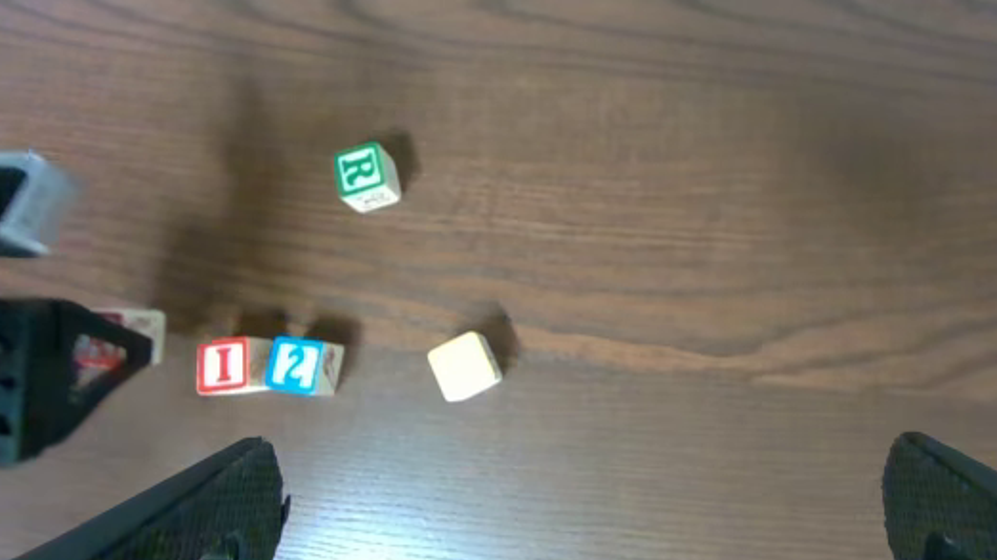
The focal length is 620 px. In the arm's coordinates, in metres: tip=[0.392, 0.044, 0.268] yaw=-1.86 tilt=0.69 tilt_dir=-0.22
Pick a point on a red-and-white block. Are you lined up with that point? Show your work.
Red-and-white block: at (232, 358)
Going straight down, the gripper lands at: (600, 436)
Error right in the picture ≈ -0.211 m
Error up in the picture ≈ 0.042 m
Picture right, in the arm's axes = (cos(yaw), sin(yaw)) = (cos(-1.86), sin(-1.86)) = (-0.285, -0.958)
Picture up, in the arm's axes = (-sin(yaw), cos(yaw)) = (0.958, -0.285)
Move = error right × picture right + error up × picture up = -0.211 × (-0.285, -0.958) + 0.042 × (0.958, -0.285) = (0.100, 0.190) m
New position = tip + move = (0.392, 0.044) + (0.100, 0.190) = (0.492, 0.234) m
Length of the move = √(0.100² + 0.190²) = 0.215 m
Lined up (within 0.02 m)? 0.215 ≥ 0.02, so no
